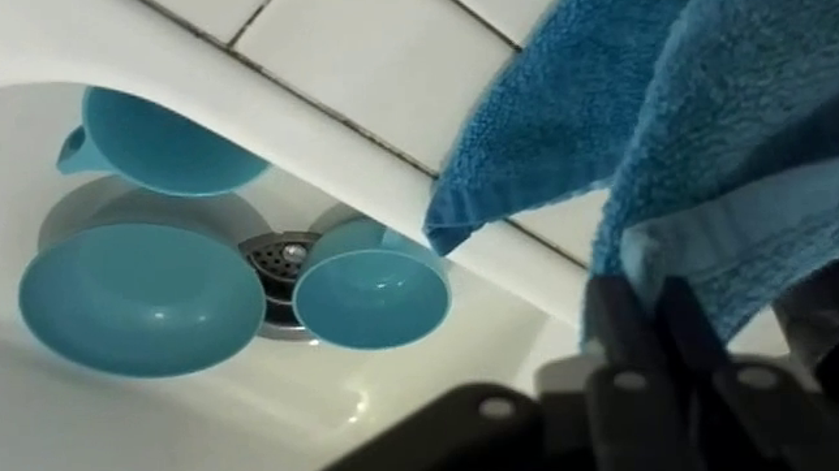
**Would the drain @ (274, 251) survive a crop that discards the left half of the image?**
No

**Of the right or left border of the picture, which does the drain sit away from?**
Right

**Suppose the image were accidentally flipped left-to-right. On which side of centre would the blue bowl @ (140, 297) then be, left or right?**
Right

